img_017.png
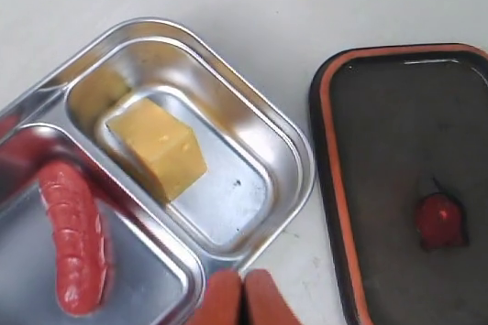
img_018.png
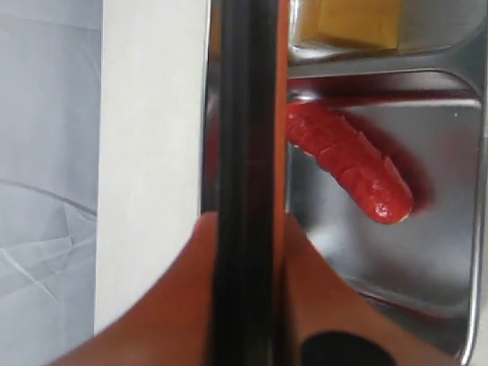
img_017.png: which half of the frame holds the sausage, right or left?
Left
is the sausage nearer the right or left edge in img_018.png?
Right
